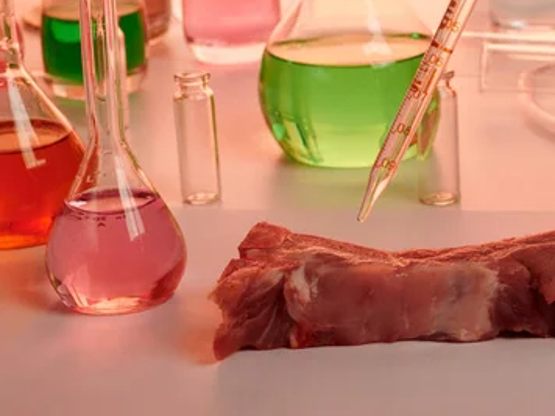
Of pixel column 278, row 278 and the glass tube at column 440, row 148, the one sitting further away is the glass tube at column 440, row 148.
Of pixel column 145, row 299 and pixel column 343, row 109, the one sitting further away is pixel column 343, row 109.
The glass tube at column 440, row 148 and the glass flask at column 108, row 183 sit about 186 millimetres from each other.
The camera's distance to the glass flask at column 108, row 183 comes out to 880 millimetres.
In this image, the depth of pixel column 22, row 218 is roughly 941 millimetres.
A string stretched from pixel column 22, row 218 to pixel column 145, row 299 would measure 94 millimetres.
